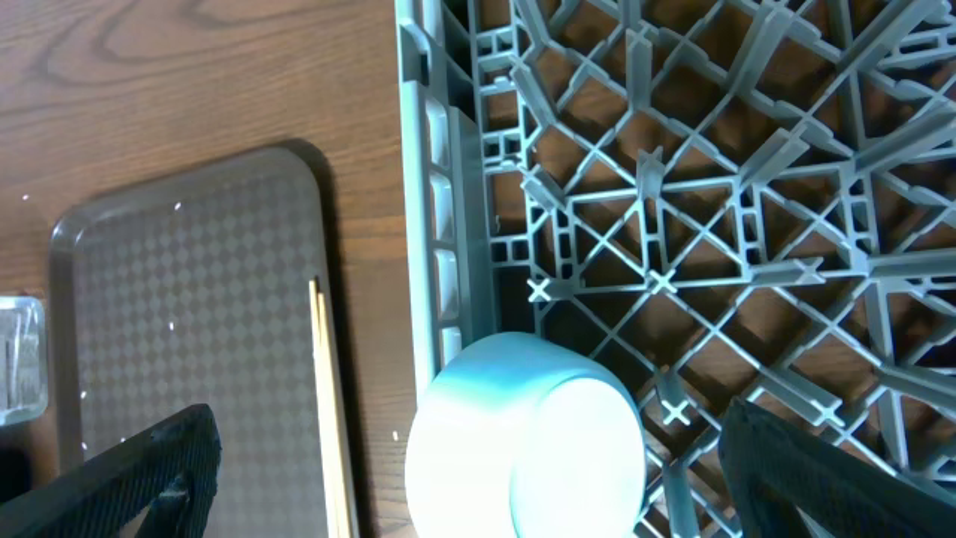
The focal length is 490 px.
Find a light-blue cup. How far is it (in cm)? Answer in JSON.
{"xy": [526, 464], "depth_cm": 18.9}
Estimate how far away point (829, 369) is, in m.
0.25
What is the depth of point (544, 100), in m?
0.26
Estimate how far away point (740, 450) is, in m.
0.09
